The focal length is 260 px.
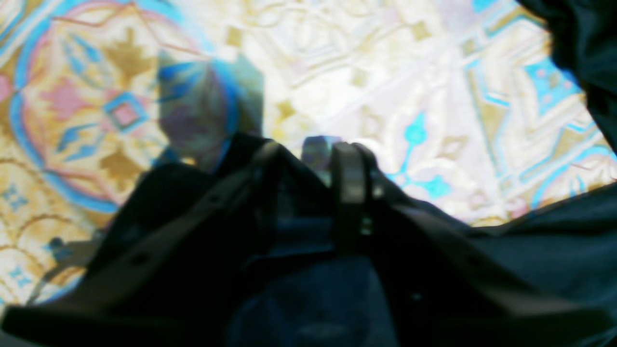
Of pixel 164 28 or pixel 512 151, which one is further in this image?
pixel 512 151

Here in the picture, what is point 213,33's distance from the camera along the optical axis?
99 millimetres

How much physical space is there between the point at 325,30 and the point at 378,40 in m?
0.02

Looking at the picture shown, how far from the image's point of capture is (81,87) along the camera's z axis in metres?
0.10

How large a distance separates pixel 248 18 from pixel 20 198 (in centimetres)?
12.0

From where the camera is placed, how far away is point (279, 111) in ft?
0.36

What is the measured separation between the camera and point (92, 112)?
102 millimetres

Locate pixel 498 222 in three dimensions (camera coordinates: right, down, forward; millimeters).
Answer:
(92, 23, 129)

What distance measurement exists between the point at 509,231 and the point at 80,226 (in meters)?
0.20

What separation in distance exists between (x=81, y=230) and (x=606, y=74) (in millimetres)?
242

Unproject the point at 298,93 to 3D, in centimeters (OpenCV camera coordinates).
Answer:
(-0.6, -3.4, 10.8)

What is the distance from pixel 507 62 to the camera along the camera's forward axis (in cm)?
11.2

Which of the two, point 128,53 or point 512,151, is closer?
point 128,53

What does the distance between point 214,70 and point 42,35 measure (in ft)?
0.20

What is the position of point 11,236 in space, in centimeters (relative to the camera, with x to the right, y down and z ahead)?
(-13.2, 2.6, 11.1)

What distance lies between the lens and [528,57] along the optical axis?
0.369ft

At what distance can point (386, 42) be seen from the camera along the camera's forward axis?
0.11 m

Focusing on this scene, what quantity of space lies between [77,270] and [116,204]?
0.131 ft

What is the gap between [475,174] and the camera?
4.92 inches

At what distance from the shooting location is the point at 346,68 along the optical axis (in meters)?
0.11
